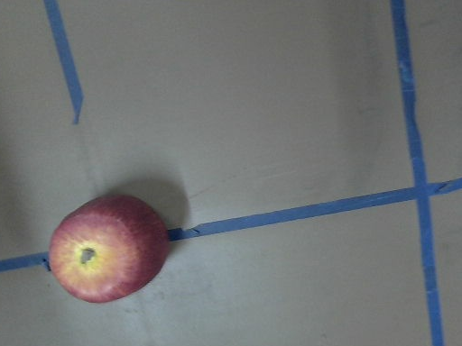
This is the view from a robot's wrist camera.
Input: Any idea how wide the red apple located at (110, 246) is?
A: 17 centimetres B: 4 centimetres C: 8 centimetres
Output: C: 8 centimetres
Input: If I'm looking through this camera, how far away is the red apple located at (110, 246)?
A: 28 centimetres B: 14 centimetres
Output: A: 28 centimetres
